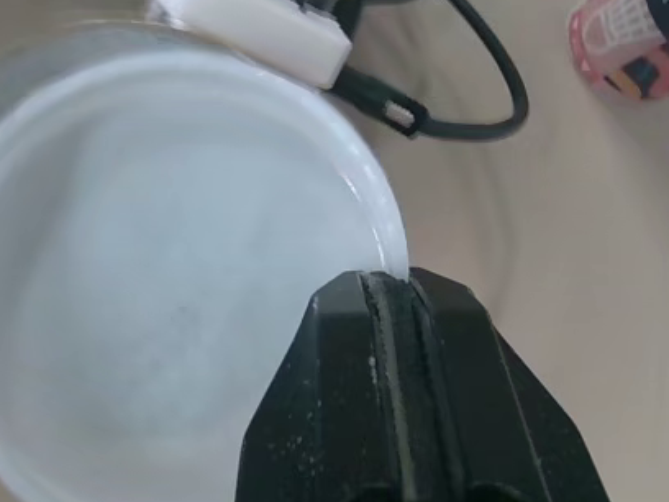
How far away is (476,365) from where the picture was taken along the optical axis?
67 millimetres

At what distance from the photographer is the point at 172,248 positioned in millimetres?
109

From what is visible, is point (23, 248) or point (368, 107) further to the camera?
point (368, 107)

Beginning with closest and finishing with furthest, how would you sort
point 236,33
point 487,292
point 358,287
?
point 358,287 < point 236,33 < point 487,292

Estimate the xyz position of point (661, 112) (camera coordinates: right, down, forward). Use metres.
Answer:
(0.173, -0.073, 0.337)

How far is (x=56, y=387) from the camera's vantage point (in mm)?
104

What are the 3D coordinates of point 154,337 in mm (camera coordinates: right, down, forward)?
(-31, 15, 109)

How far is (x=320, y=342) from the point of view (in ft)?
0.228

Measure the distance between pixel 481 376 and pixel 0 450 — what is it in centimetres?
7.2

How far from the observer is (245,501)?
0.192ft

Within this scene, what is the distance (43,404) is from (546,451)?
3.07 inches

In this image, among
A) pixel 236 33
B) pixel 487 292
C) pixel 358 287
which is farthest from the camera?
pixel 487 292

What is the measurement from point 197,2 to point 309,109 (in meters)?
0.065

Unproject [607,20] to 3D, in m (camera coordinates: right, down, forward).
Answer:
(0.130, -0.110, 0.301)

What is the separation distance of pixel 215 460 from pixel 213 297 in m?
0.027

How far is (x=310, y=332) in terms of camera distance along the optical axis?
7.3 cm

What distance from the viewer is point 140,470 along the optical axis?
0.339 ft

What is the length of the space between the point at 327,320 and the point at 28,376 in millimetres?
57

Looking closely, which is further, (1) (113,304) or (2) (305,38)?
(2) (305,38)

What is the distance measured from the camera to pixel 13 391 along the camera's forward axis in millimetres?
100

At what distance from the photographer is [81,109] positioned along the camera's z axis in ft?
0.315

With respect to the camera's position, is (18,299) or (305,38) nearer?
(18,299)

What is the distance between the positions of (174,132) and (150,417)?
0.047m
